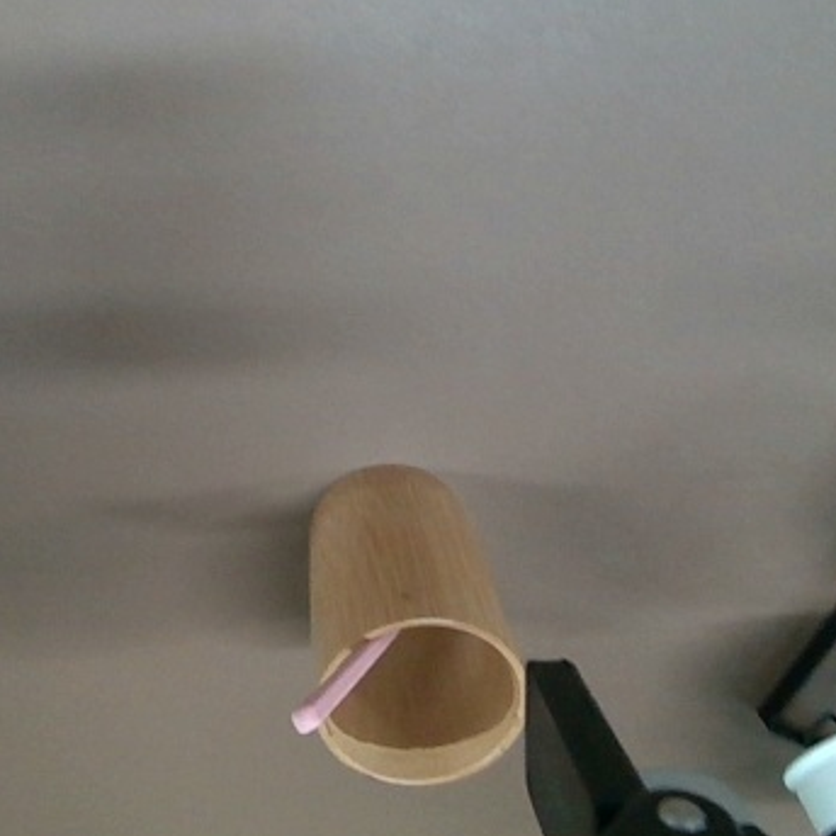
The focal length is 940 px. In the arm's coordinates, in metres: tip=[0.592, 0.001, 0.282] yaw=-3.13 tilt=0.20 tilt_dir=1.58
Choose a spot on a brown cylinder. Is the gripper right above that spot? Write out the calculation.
Brown cylinder: at (397, 560)
Spot straight below the gripper: (284, 275)
Error right in the image ≈ 0.046 m
Error up in the image ≈ -0.099 m
Image right, in the arm's axes = (cos(yaw), sin(yaw)) = (cos(-3.13), sin(-3.13)) = (-1.000, -0.012)
Image up, in the arm's axes = (-sin(yaw), cos(yaw)) = (0.012, -1.000)
Move = error right * image right + error up * image up = 0.046 * (-1.000, -0.012) + (-0.099) * (0.012, -1.000) = (-0.047, 0.098) m
Target = tip + move = (0.592, 0.001) + (-0.047, 0.098) = (0.545, 0.099) m
Length of the move = sqrt((-0.047)^2 + 0.098^2) = 0.109 m
Lined up (within 0.02 m)? 0.109 >= 0.02, so no
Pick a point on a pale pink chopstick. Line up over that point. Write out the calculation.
Pale pink chopstick: at (334, 691)
Spot straight below the gripper: (284, 275)
Error right in the image ≈ 0.020 m
Error up in the image ≈ -0.126 m
Image right, in the arm's axes = (cos(yaw), sin(yaw)) = (cos(-3.13), sin(-3.13)) = (-1.000, -0.012)
Image up, in the arm's axes = (-sin(yaw), cos(yaw)) = (0.012, -1.000)
Move = error right * image right + error up * image up = 0.020 * (-1.000, -0.012) + (-0.126) * (0.012, -1.000) = (-0.022, 0.126) m
Target = tip + move = (0.592, 0.001) + (-0.022, 0.126) = (0.570, 0.127) m
Length of the move = sqrt((-0.022)^2 + 0.126^2) = 0.128 m
Lined up to begin with (within 0.02 m)? 0.128 >= 0.02, so no
